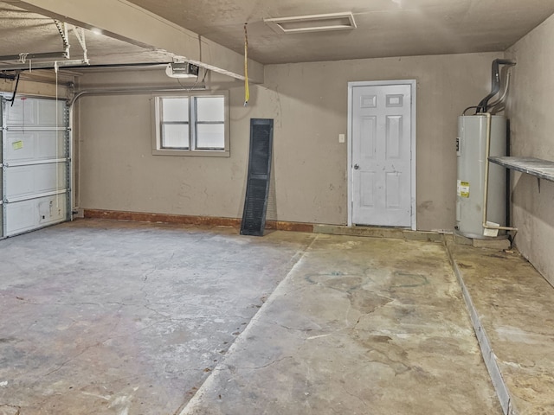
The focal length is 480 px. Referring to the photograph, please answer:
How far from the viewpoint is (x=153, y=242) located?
6.13 m

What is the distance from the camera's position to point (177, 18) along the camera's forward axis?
405cm

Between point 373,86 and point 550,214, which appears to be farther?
point 373,86

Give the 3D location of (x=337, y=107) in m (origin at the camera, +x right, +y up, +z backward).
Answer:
(0.82, 1.36, -6.50)

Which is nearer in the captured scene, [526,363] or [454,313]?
[526,363]

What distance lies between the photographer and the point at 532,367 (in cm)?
251

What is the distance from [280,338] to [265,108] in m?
4.34

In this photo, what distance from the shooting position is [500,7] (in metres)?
3.79

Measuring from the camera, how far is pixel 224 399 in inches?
96.7

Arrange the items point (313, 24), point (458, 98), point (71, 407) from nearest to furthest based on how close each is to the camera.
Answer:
1. point (71, 407)
2. point (313, 24)
3. point (458, 98)

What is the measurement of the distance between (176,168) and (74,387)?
16.8 ft

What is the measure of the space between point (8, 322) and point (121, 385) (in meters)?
1.43

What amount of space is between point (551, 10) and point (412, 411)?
3.42 metres

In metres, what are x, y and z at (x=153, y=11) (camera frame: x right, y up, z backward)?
(-1.00, 1.58, -3.85)

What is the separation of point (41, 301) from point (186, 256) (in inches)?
69.7

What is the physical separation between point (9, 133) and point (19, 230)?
4.37 ft

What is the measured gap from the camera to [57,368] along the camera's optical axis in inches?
110

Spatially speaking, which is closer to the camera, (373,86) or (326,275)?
(326,275)

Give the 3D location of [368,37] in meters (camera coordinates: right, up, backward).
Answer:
(0.94, 1.74, -4.89)

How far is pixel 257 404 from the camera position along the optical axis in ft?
7.88

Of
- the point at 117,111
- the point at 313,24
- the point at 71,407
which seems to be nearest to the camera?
the point at 71,407

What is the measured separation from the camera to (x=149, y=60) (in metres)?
5.11

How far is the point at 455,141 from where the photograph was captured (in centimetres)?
609
